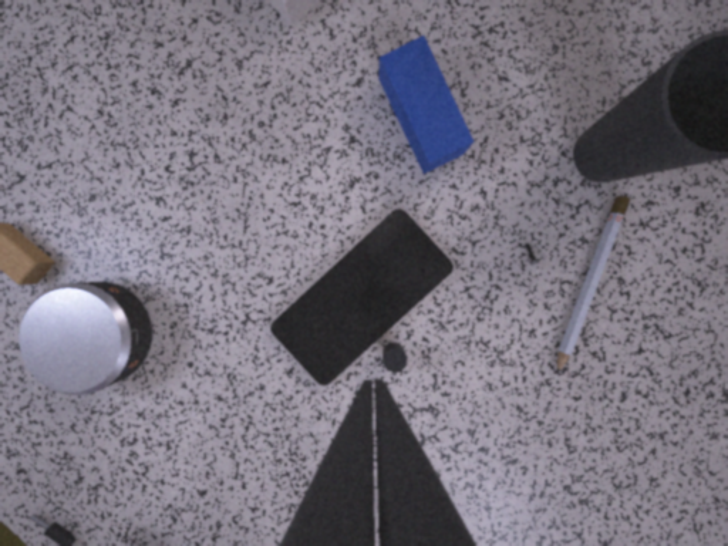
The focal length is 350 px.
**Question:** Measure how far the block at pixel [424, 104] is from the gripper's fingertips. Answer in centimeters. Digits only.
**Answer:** 20.6

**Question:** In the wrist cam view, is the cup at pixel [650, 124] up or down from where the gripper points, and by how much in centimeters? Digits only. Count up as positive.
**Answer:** 12.8

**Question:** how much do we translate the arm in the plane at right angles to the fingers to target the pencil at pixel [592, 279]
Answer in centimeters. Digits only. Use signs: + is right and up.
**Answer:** (17.3, 3.6)

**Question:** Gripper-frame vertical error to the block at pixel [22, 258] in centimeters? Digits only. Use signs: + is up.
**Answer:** 5.3

